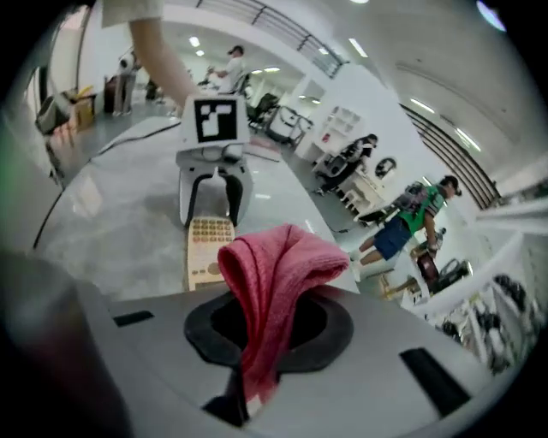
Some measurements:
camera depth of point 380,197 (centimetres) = 214.4
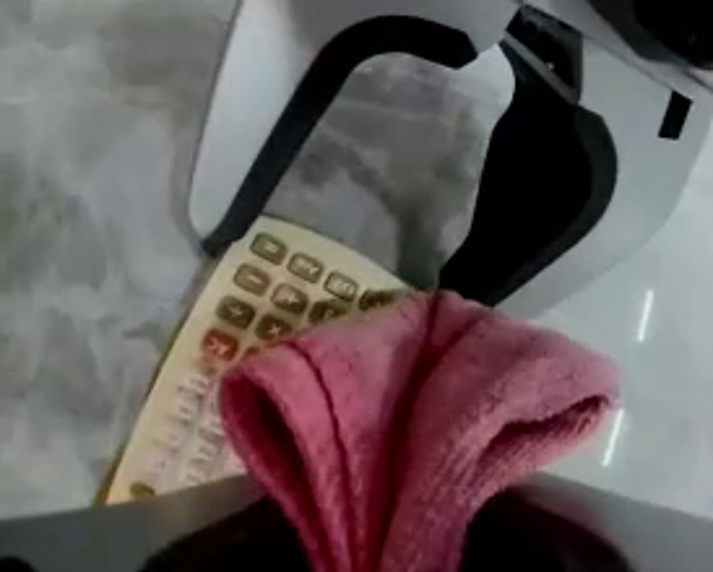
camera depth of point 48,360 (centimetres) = 11.2
